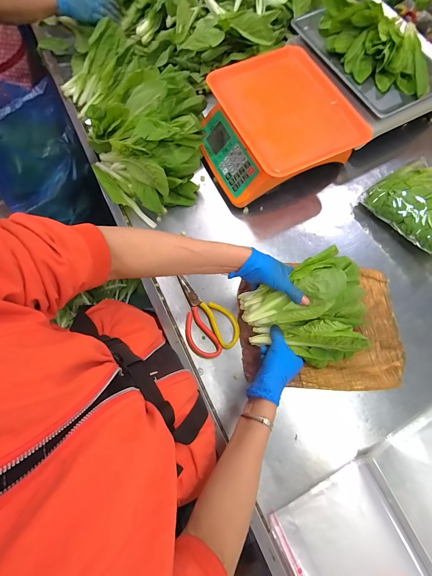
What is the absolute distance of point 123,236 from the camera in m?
0.334

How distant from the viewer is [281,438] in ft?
1.488

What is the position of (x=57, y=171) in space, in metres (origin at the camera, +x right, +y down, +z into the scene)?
(-0.553, -0.405, 0.927)

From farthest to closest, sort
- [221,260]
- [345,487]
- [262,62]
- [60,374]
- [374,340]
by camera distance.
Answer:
[262,62]
[374,340]
[345,487]
[221,260]
[60,374]

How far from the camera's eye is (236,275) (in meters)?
0.415

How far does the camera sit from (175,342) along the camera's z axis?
0.484 m

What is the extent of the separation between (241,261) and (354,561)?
1.582ft

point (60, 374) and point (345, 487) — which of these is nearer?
point (60, 374)

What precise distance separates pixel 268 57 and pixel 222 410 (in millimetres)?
735

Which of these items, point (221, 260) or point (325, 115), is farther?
point (325, 115)

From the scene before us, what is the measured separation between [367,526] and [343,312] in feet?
1.084

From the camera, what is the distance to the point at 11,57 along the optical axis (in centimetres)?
86.5

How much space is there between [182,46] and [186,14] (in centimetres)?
5.9

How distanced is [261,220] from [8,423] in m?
0.546

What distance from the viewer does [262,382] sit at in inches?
15.52

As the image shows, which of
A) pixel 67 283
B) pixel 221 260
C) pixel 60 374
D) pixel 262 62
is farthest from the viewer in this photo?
pixel 262 62

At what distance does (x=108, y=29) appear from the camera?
642 millimetres

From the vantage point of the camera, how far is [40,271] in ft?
0.796

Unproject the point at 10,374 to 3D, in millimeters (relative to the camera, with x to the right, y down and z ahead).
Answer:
(-134, 56, 174)

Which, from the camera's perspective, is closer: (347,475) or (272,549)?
(272,549)

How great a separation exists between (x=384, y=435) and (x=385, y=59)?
729 millimetres

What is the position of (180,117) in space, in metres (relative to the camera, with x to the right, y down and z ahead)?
(-0.080, -0.379, 0.591)

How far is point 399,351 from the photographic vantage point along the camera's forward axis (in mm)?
494
